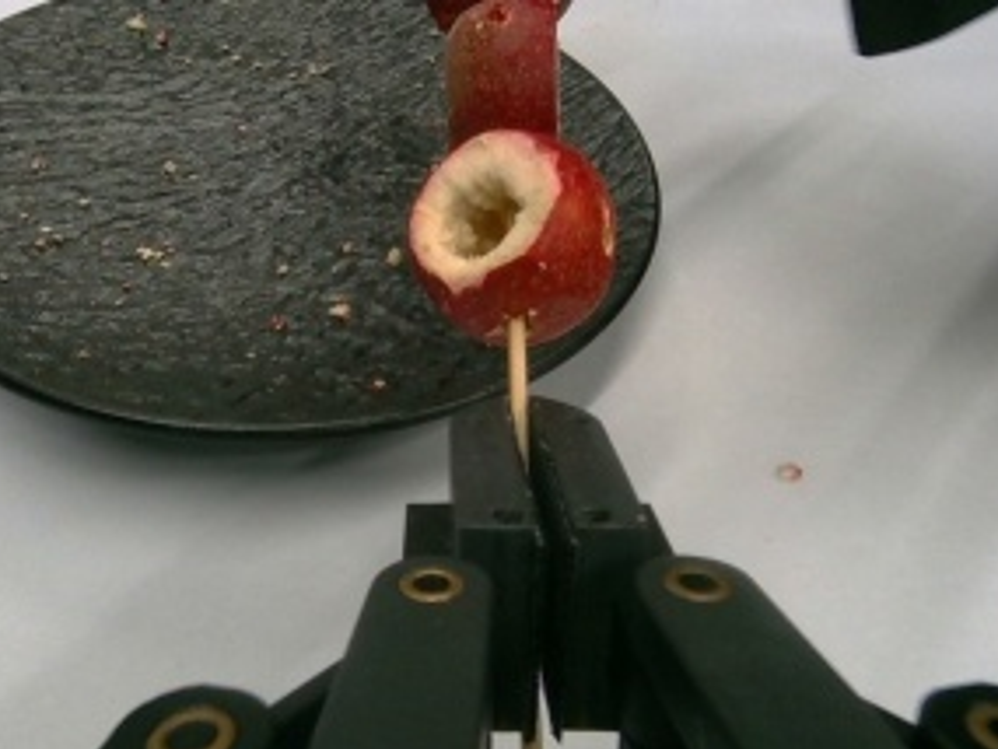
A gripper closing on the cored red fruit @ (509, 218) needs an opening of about one inch.
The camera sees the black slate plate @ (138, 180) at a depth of eight inches.
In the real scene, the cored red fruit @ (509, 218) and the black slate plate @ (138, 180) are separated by six inches, point to point.
